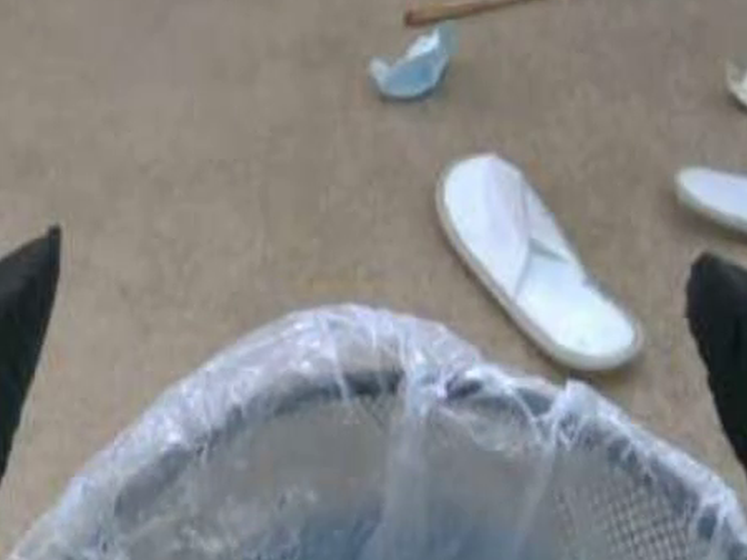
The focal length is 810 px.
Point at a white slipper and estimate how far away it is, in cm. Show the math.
Location: (504, 231)
Edge pixels: (452, 166), (610, 369)
Size in pixels = √((610 - 452)² + (369 - 166)²) = 257 px
Actual size ≈ 24.0 cm
Depth = focal length × actual size / size in pixels = 810 × 24.0 / 257 = 75.6 cm
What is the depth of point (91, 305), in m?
0.75
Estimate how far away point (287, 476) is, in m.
0.28
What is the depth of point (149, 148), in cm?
93.3
